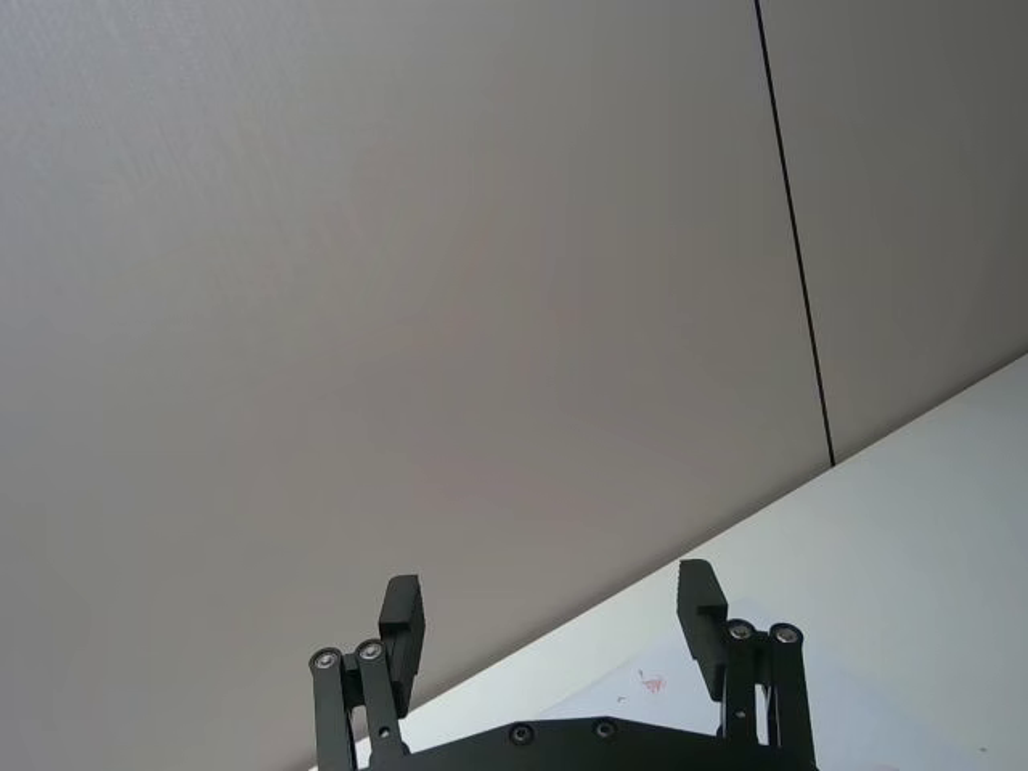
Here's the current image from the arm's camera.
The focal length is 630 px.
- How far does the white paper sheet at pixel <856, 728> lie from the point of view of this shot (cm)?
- 29.1 cm
